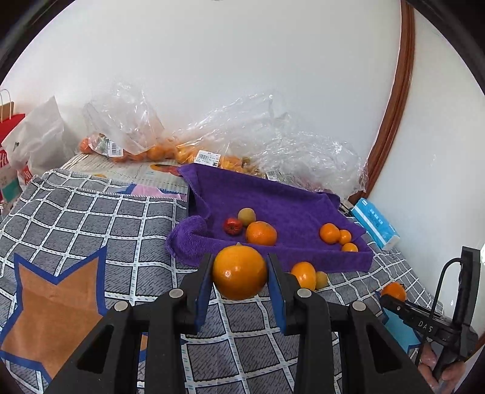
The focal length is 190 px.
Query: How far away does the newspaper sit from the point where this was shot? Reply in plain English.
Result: That's 0.329 meters.
